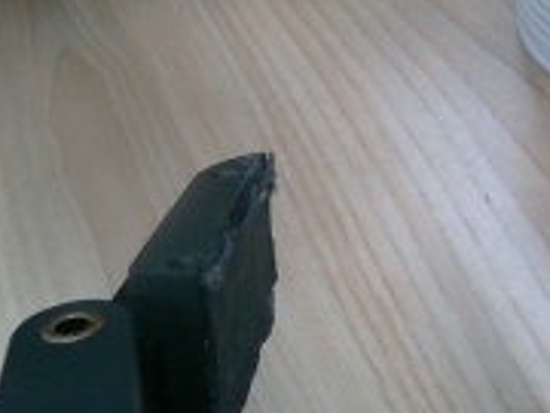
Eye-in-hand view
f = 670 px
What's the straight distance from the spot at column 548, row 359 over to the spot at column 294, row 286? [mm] 69 millimeters
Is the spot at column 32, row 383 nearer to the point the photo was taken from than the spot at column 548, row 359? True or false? true
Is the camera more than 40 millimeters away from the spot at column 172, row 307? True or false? true
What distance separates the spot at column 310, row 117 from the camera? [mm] 208 millimeters
